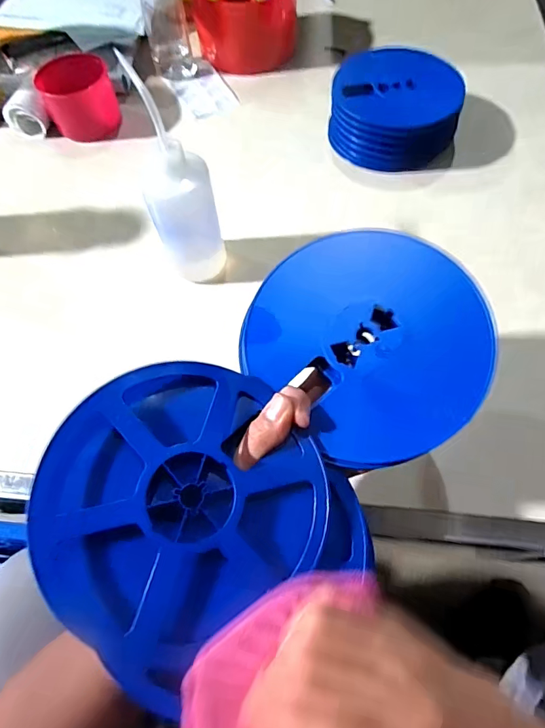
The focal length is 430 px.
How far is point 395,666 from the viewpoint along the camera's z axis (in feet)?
0.624

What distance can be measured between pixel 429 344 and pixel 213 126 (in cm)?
54.7

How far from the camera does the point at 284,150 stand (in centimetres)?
64.1

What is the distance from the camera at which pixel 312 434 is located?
29.4cm

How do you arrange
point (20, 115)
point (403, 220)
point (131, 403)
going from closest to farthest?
point (131, 403) → point (403, 220) → point (20, 115)

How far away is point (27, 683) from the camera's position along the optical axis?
287 mm

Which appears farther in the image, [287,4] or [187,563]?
[287,4]

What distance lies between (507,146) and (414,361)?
20.00 inches

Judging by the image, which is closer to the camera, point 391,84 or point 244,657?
point 244,657

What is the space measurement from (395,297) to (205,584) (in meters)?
0.229

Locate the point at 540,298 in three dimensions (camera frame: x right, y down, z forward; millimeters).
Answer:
(313, -77, 502)

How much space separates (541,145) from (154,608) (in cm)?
73.9

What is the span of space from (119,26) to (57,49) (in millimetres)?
114

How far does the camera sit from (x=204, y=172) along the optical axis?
0.437 metres

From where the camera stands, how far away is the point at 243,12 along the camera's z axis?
26.22 inches

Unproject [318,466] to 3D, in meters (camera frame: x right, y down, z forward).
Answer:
(0.030, 0.068, 0.283)

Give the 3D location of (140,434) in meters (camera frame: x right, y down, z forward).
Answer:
(-0.082, 0.044, 0.268)

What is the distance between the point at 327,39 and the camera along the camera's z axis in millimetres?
760

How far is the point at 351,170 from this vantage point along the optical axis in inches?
23.99

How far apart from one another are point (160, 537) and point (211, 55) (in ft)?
2.598

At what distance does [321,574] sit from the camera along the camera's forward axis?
0.261 m

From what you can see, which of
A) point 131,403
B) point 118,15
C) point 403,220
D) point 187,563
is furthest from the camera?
point 118,15

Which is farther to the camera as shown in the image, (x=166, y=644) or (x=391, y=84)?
(x=391, y=84)
